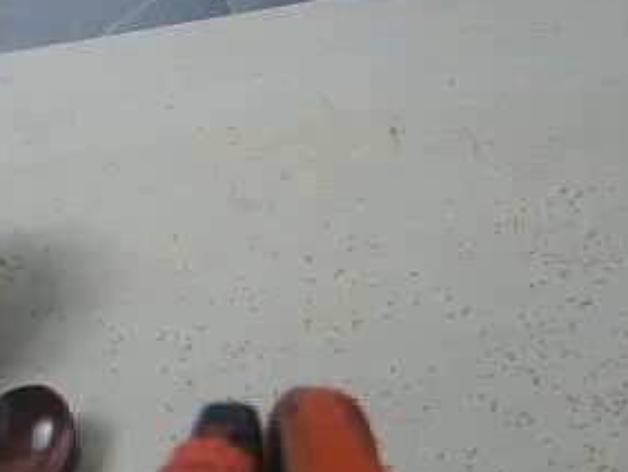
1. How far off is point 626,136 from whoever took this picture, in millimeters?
About 489 millimeters.
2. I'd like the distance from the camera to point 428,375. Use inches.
About 15.5 inches.
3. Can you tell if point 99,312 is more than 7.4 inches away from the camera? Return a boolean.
True
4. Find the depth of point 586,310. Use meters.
About 0.402 meters.
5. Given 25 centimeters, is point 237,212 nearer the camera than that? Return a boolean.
False
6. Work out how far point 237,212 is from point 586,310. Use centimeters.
About 17.4 centimeters.
